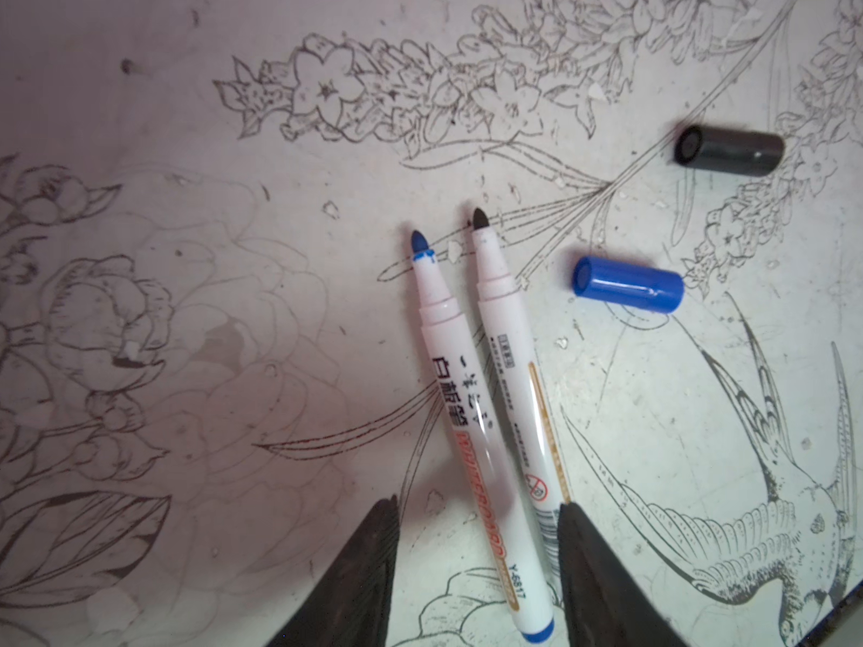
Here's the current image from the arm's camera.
<question>Check the distance from my fingertips to the white pen near (x=445, y=324).
[A] 3 inches
[B] 2 inches</question>
<answer>B</answer>
